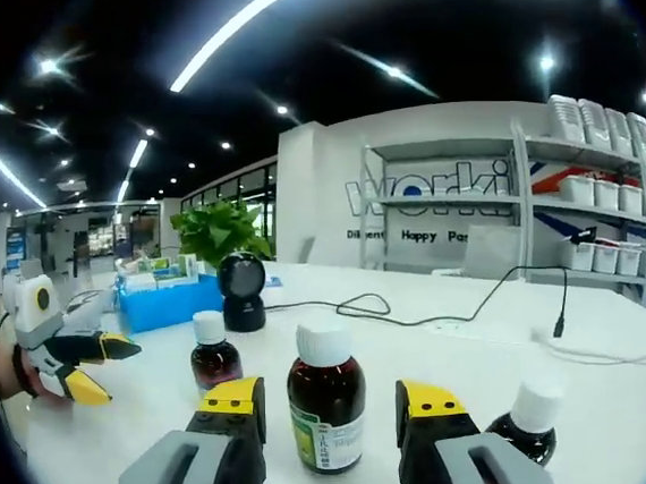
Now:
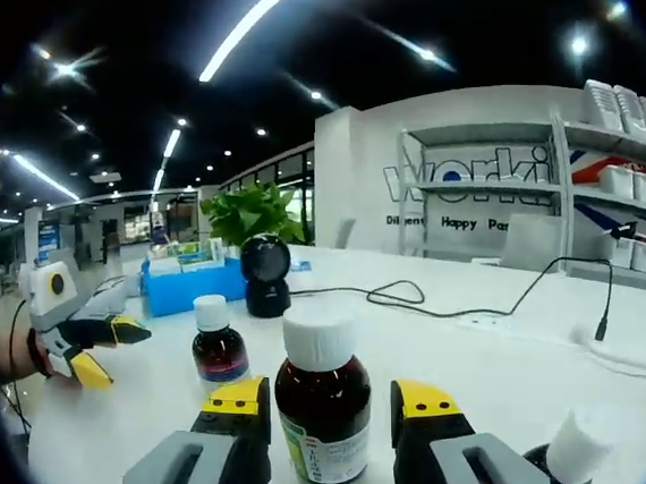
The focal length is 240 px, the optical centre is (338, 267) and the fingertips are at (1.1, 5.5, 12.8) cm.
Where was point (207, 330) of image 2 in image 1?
[207, 343]
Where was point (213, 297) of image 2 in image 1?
[210, 312]
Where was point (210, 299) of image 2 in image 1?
[208, 314]
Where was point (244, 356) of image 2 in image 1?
[240, 366]
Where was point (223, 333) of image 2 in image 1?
[221, 346]
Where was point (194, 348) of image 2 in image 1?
[193, 361]
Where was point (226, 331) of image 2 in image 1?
[223, 344]
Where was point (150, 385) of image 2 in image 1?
[141, 400]
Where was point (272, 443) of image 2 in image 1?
[267, 443]
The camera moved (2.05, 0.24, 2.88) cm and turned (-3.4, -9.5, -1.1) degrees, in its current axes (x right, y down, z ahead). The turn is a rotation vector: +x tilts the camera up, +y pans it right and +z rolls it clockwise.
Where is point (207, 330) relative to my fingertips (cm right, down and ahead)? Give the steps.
Match in image 1: (207, 343)
Lens distortion: significant, but it mostly cancels in the depth
Without the rotation = (207, 343) rotated by (3.4, 9.5, 1.1) degrees = (255, 321)
Shift in x = 255 - 207 = 48 px
Pixels from centre = 255 - 338 = -83 px
Depth = (focal length * move right - pixels from centre * move ahead) / shift = (240 * 2.05 - (-83) * 2.88) / 48 = (492 - (-239.04)) / 48 = 731.04 / 48 = 15.2 cm
Right of the camera: about -9.5 cm
Down from the camera: about 4.6 cm
Offset = (right, down, depth) - fingertips = (-9.5, 4.6, 15.2) - (1.1, 5.5, 12.8) = (-10.6, -0.9, 2.4) cm
Between the fingers? no
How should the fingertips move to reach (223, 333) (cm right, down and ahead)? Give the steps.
Match in image 1: (221, 346)
Lens distortion: significant, but it mostly cancels in the depth
Without the rotation = (221, 346) rotated by (3.4, 9.5, 1.1) degrees = (267, 324)
Shift in x = 267 - 223 = 44 px
Pixels from centre = 267 - 338 = -71 px
Depth = (focal length * move right - pixels from centre * move ahead) / shift = (240 * 2.05 - (-71) * 2.88) / 44 = (492 - (-204.48)) / 44 = 696.48 / 44 = 15.8 cm
Right of the camera: about -8.5 cm
Down from the camera: about 4.9 cm
Offset = (right, down, depth) - fingertips = (-8.5, 4.9, 15.8) - (1.1, 5.5, 12.8) = (-9.6, -0.6, 3.0) cm
Between the fingers? no
